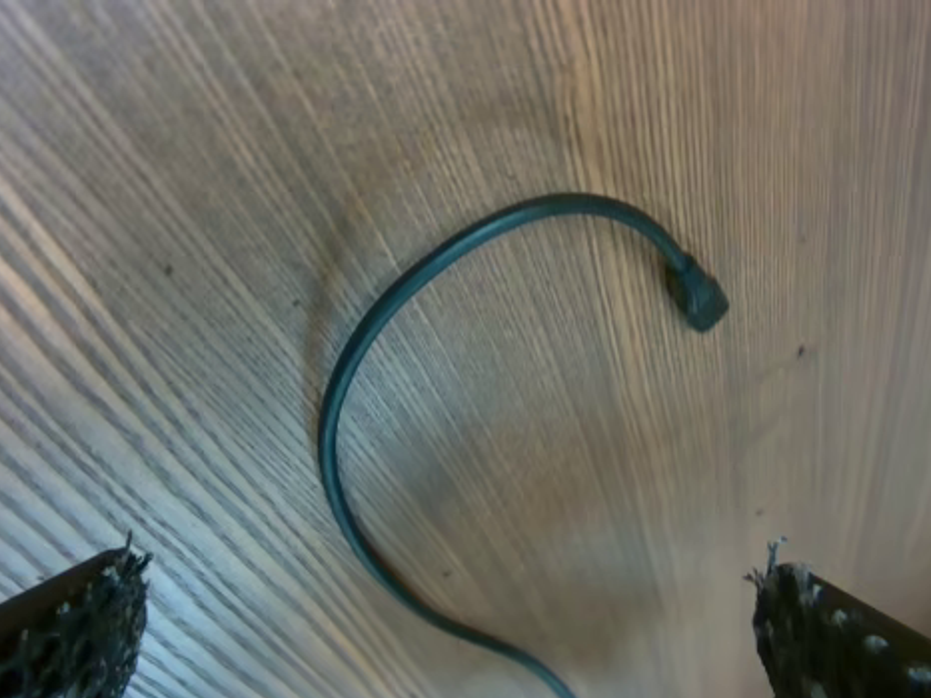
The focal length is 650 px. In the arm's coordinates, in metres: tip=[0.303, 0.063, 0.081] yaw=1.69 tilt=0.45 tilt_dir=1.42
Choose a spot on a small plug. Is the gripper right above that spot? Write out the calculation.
Small plug: at (702, 301)
Where the gripper would land: (301, 305)
Gap right in the picture ≈ 0.140 m
Gap up in the picture ≈ -0.027 m
Picture right, in the arm's axes = (cos(yaw), sin(yaw)) = (cos(1.69), sin(1.69)) = (-0.119, 0.993)
Picture up, in the arm's axes = (-sin(yaw), cos(yaw)) = (-0.993, -0.119)
Move = gap right · picture right + gap up · picture up = 0.140 · (-0.119, 0.993) + (-0.027) · (-0.993, -0.119) = (0.010, 0.142) m
Target = tip + move = (0.303, 0.063) + (0.010, 0.142) = (0.313, 0.205) m
Distance to move = √(0.010² + 0.142²) = 0.142 m
Lined up (within 0.02 m)? 0.142 ≥ 0.02, so no
